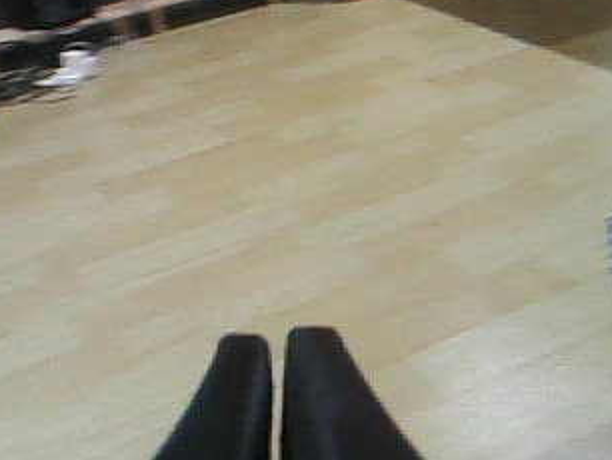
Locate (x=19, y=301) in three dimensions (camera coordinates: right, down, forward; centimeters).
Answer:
(-56.9, 14.1, 197.2)

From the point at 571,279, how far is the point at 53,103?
175.1cm

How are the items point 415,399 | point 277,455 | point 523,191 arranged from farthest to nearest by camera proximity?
point 523,191, point 415,399, point 277,455

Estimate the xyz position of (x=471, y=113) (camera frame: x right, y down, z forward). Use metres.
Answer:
(0.421, -0.298, 2.517)

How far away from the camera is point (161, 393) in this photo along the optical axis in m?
1.664

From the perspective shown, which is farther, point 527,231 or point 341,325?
point 527,231

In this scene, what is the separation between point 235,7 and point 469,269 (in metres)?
2.039

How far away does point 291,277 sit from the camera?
6.336 feet

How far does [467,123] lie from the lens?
2.470 metres

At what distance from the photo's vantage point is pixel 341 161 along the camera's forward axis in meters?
2.366

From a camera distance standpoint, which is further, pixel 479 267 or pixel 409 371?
pixel 479 267

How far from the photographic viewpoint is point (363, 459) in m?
0.089

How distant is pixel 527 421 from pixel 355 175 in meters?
0.906

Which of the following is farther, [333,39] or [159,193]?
[333,39]

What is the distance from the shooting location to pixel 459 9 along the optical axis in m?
3.289

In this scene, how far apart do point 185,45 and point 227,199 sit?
3.883 ft

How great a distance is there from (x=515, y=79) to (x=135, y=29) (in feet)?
4.625

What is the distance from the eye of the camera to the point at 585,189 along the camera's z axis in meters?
2.104

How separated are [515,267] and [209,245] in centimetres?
62.9

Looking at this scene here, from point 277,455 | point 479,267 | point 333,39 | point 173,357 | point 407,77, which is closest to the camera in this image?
point 277,455

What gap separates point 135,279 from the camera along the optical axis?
6.561 feet

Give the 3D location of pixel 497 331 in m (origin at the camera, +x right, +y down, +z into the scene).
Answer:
(0.324, 0.170, 1.711)

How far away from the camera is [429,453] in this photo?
1.475 metres
